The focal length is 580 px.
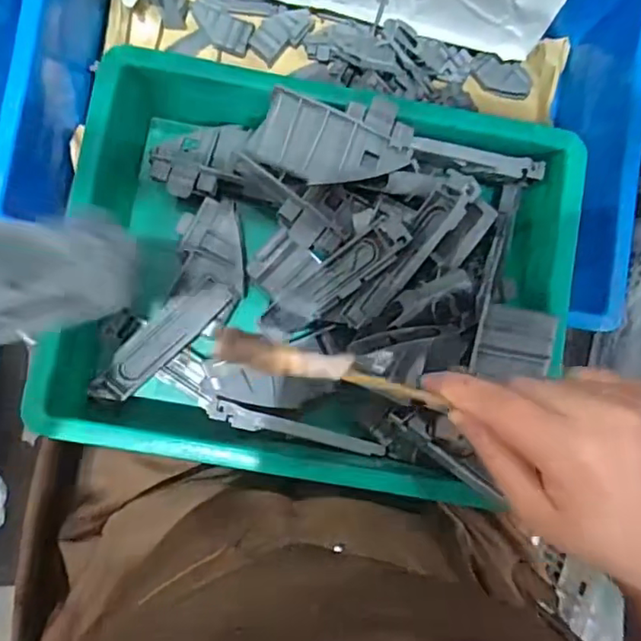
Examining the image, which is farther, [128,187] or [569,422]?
[128,187]

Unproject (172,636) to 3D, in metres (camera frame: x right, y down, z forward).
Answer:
(-0.059, 0.126, 0.230)

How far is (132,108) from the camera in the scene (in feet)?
1.393

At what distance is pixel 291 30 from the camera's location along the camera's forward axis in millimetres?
877

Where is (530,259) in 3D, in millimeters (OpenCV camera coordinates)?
(156, -45, 428)

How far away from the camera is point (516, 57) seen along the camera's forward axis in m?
0.866

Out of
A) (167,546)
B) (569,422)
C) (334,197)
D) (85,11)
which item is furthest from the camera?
(85,11)

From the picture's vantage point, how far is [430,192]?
1.344 ft

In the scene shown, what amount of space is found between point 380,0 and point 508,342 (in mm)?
663

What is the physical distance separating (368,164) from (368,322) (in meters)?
0.109

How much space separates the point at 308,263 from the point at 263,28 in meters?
0.605

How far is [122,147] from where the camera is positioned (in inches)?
16.36

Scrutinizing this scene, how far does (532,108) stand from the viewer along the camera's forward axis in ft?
2.970

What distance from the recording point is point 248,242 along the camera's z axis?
0.455m

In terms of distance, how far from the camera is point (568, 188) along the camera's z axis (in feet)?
1.304

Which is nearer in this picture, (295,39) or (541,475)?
(541,475)

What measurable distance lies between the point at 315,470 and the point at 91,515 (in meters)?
0.182

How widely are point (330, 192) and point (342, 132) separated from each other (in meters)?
0.049

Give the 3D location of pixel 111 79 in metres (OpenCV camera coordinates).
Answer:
(-0.139, -0.160, 0.384)

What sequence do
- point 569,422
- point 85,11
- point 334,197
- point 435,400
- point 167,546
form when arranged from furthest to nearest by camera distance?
1. point 85,11
2. point 334,197
3. point 167,546
4. point 435,400
5. point 569,422

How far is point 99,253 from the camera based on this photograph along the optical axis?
0.199m

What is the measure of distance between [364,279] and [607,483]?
20.9 centimetres
